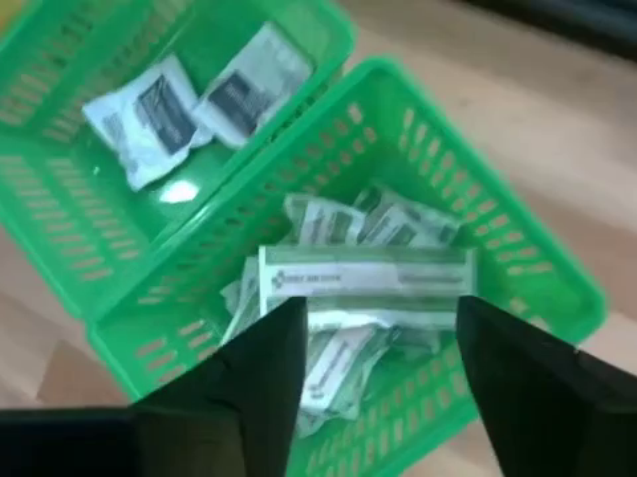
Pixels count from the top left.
* **point column 494, row 383 range from camera:** 8.3 centimetres
* **point column 126, row 122 range from camera:** 21.8 centimetres
* **point column 410, row 180 range from camera:** 18.9 centimetres
* **point column 305, row 431 range from camera:** 20.1 centimetres
* **point column 101, row 256 range from camera:** 19.7 centimetres
* **point column 305, row 415 range from camera:** 19.7 centimetres
* **point column 39, row 284 range from camera:** 24.8 centimetres
